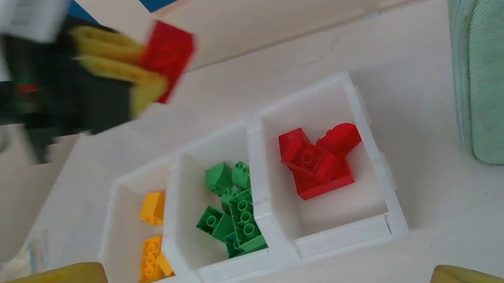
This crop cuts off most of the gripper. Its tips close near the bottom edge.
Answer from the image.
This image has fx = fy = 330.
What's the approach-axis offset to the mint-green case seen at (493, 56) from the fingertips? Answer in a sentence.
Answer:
In the pointing direction, the distance still to close between the jaws and the mint-green case seen at (493, 56) is 133 mm.
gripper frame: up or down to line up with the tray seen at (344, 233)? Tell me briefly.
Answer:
Shift down.
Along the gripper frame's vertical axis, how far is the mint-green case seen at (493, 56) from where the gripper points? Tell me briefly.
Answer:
Move the gripper 43 mm up.
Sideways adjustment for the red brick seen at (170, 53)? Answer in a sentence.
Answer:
Compared with the fingertips, the red brick seen at (170, 53) sits off to the side by 73 mm left.
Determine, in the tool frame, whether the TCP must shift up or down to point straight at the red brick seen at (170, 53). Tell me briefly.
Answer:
The gripper should go up.
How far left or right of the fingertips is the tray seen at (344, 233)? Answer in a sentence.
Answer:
Seen from the wrist camera, the tray seen at (344, 233) is offset from the fingertips by 73 mm right.
